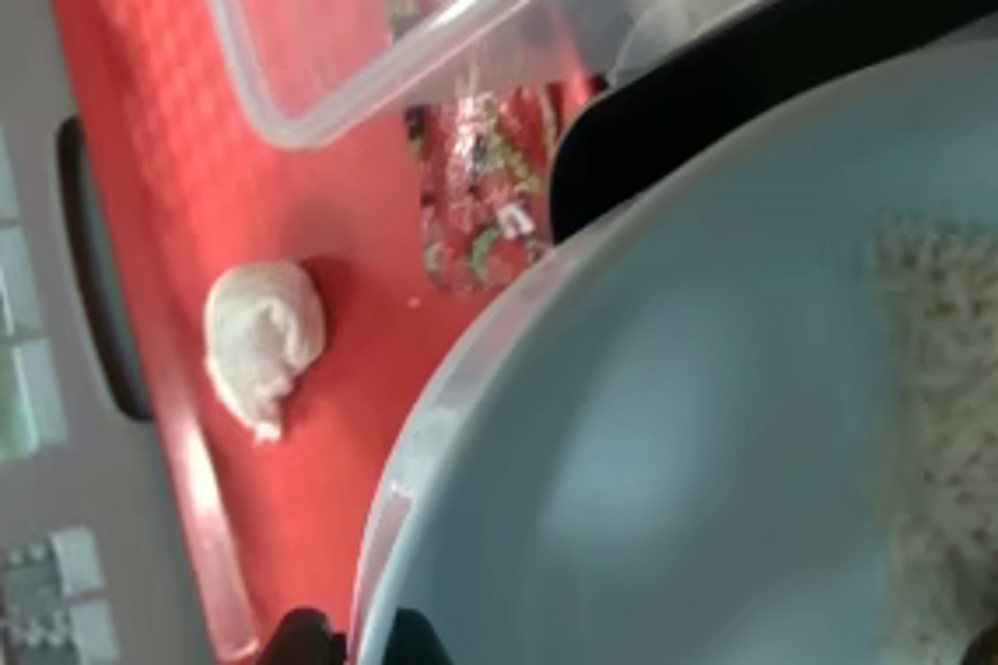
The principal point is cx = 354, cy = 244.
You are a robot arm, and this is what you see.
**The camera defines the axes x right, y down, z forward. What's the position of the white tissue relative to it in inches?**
(-1.1, 0.9, 14.7)

